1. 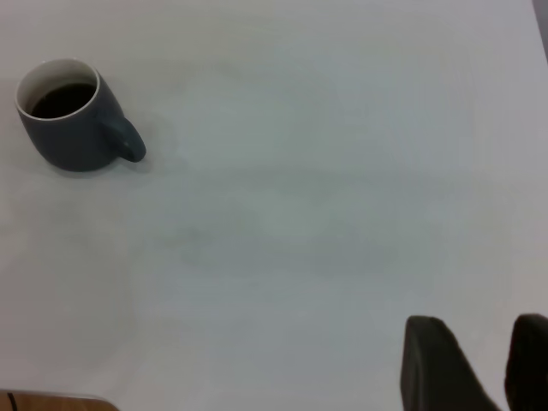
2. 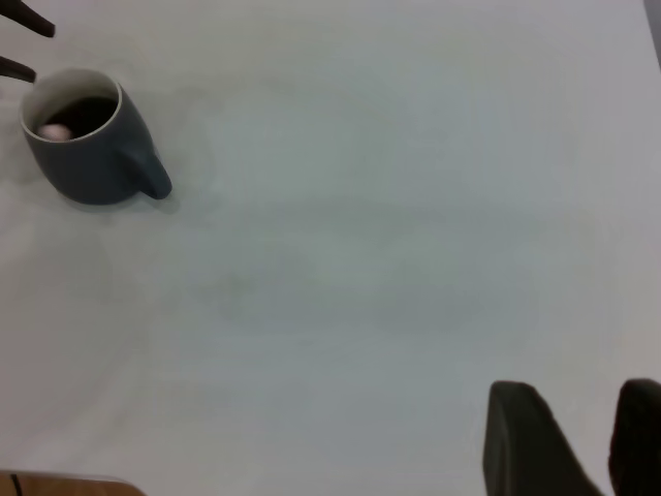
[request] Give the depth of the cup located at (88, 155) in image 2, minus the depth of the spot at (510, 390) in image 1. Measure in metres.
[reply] 0.379
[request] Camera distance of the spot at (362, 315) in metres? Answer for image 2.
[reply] 0.513
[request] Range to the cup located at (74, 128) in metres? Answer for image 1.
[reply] 0.506
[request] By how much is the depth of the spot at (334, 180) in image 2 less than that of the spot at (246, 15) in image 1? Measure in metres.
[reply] 0.110
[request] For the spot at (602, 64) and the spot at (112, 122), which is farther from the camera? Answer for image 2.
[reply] spot at (602, 64)
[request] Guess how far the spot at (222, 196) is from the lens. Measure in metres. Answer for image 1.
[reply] 0.551
